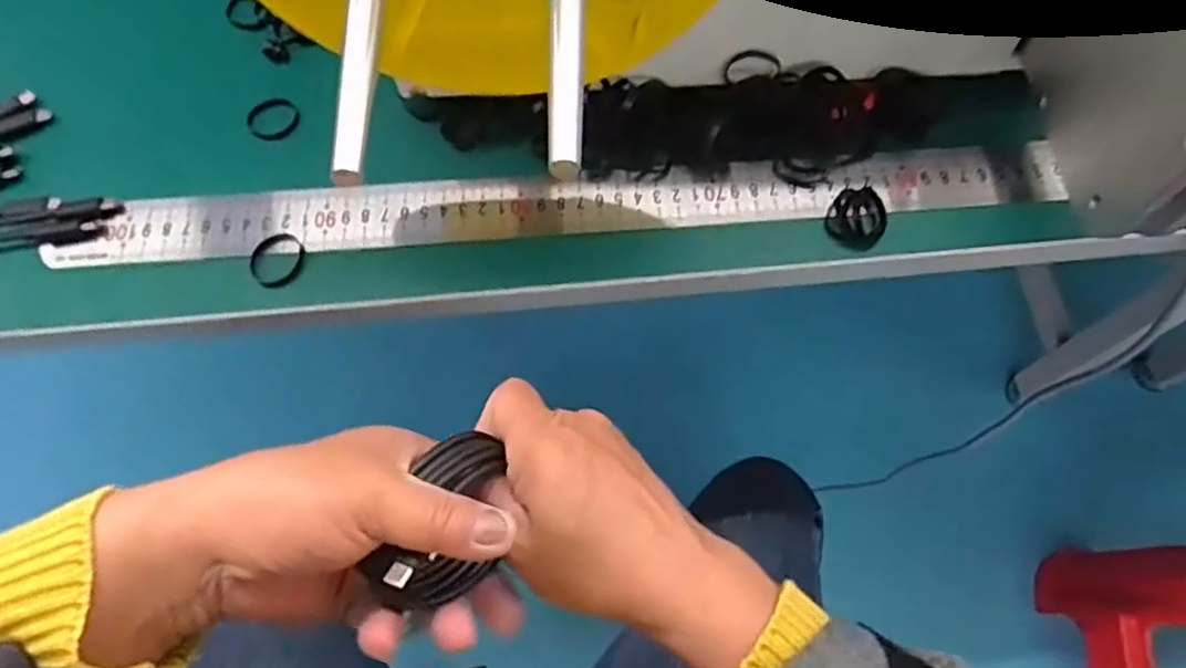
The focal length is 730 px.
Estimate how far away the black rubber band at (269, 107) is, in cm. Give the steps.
Endpoints: (246, 119), (301, 119)
Actual size ≈ 3.0 cm
Size in pixels = 301 − 246 = 55 px
Depth = focal length × actual size / size in pixels = 730 × 3.0 / 55 = 39.8 cm
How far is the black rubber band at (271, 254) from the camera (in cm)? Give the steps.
Endpoints: (248, 261), (305, 260)
Actual size ≈ 2.8 cm
Size in pixels = √((305 − 248)² + (261 − 260)²) = 57 px
Depth = focal length × actual size / size in pixels = 730 × 2.8 / 57 = 35.9 cm
